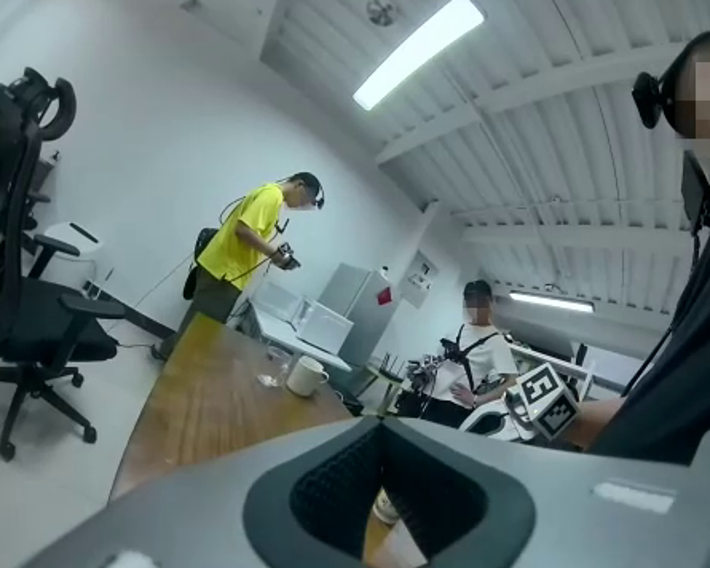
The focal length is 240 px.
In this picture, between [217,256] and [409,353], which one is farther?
[409,353]

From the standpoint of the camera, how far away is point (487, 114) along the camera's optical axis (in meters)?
1.335

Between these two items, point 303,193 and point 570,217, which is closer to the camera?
point 303,193

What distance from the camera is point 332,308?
2.191 metres

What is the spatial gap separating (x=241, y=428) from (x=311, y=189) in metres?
1.458

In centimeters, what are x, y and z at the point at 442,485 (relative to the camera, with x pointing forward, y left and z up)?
(6.8, -3.1, -7.4)

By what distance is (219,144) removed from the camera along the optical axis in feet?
6.132

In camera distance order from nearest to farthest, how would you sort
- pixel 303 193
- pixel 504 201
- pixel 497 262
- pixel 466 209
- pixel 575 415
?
pixel 575 415 < pixel 303 193 < pixel 504 201 < pixel 466 209 < pixel 497 262

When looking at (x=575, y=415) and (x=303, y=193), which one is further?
(x=303, y=193)

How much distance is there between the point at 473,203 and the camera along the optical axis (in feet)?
8.441

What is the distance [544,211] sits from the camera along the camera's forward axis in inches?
76.78

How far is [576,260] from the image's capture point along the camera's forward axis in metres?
2.159

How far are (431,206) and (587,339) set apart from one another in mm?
3002

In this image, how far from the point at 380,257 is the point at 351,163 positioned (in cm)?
109.0

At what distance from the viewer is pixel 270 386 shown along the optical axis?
0.673 meters

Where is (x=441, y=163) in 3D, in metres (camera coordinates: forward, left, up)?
(2.336, -0.901, 1.306)

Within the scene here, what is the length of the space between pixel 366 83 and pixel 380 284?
159.3 centimetres

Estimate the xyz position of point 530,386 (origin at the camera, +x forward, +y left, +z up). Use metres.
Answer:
(0.286, -0.259, -0.153)

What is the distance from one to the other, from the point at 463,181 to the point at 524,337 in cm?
353.4

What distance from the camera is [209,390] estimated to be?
0.475 metres

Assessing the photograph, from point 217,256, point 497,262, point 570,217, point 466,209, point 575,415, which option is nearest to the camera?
point 575,415

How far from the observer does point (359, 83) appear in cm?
189.0

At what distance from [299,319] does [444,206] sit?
90.51 inches
